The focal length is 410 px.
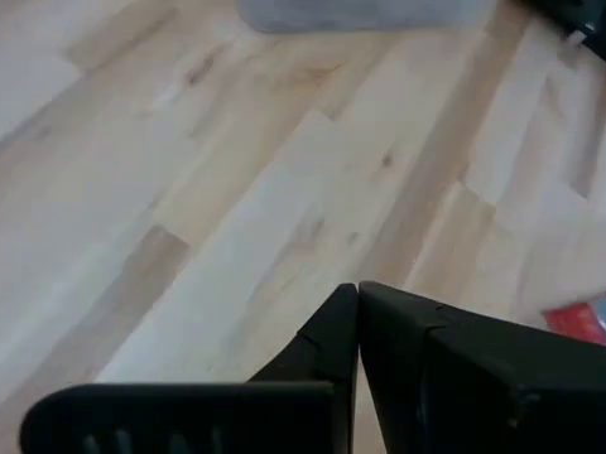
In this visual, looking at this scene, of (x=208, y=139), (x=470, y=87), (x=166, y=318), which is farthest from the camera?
(x=470, y=87)

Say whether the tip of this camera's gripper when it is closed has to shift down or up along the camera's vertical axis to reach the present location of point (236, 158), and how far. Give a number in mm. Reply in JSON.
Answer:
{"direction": "up", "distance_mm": 71}

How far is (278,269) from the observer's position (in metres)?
0.280

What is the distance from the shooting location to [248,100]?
32.8cm

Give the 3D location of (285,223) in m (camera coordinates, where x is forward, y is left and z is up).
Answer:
(0.295, 0.012, 0.002)

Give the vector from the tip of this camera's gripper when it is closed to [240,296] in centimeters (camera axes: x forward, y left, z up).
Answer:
(15.6, 5.4, -2.5)

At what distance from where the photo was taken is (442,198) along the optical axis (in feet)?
1.137

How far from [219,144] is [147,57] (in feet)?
0.296

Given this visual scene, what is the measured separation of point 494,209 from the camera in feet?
1.186

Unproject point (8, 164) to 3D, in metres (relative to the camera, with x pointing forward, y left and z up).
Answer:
(0.254, 0.180, 0.038)

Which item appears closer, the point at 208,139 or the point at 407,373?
the point at 407,373

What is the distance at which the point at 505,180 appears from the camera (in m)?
0.380

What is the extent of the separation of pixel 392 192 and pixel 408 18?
20.0 centimetres

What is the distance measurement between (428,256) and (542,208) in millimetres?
150

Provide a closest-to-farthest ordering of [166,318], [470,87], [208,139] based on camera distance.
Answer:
[166,318] < [208,139] < [470,87]

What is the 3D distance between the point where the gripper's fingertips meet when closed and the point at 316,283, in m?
0.177

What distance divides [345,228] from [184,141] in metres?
0.133

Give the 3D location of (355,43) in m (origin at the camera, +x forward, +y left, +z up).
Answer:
(0.390, -0.051, 0.176)

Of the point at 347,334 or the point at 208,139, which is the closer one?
the point at 347,334

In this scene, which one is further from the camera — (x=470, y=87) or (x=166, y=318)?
(x=470, y=87)

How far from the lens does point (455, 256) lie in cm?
32.6

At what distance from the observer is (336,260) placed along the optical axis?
0.970 ft

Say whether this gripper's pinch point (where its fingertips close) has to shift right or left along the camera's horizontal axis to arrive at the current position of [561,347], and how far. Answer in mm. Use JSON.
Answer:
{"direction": "right", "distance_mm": 21}

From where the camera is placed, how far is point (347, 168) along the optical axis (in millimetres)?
331

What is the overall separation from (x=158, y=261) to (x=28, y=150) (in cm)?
10.8

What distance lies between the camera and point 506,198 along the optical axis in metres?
0.372

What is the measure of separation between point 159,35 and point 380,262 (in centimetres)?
24.8
